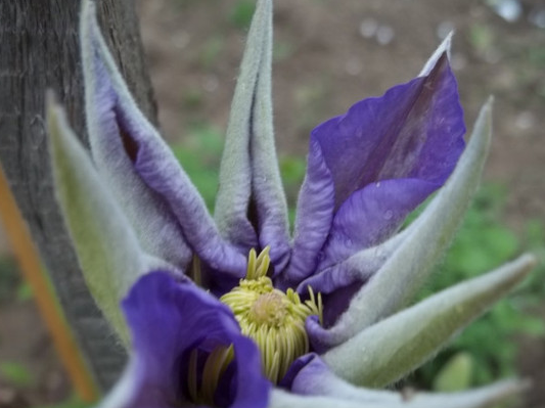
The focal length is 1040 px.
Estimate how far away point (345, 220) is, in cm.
21.5
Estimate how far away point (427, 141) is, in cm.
21.6
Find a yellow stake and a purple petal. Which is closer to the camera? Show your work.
Yellow stake: pixel (28, 259), depth ≈ 39.7 cm
Purple petal: pixel (148, 157), depth ≈ 20.5 cm
Compare the depths: 20.5 < 39.7
Answer: purple petal
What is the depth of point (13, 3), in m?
0.208
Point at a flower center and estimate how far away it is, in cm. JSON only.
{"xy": [272, 316], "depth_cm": 21.1}
